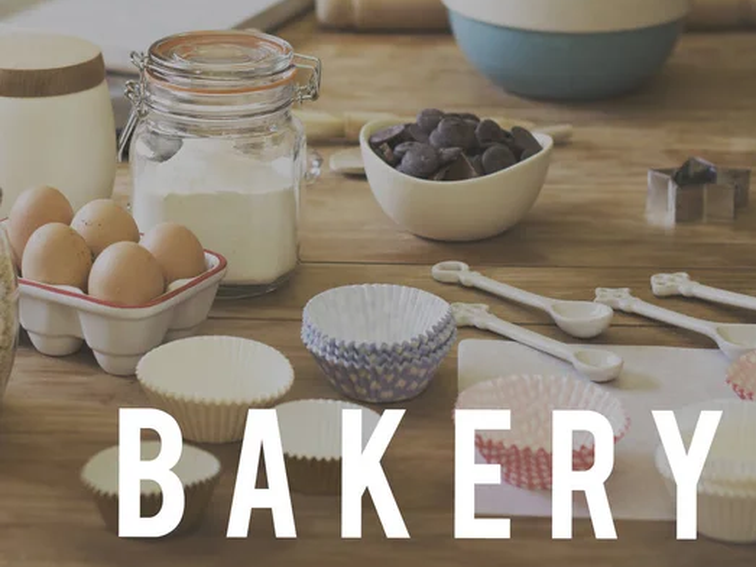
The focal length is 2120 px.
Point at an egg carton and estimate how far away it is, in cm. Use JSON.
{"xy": [116, 321], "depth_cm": 116.8}
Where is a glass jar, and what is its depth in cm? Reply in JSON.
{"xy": [224, 149], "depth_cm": 127.4}
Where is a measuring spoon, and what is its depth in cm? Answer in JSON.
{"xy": [714, 330], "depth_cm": 123.5}
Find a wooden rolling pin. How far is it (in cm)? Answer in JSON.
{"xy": [430, 10], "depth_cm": 194.2}
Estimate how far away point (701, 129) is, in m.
1.642
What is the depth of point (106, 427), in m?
1.136
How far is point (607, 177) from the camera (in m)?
1.528
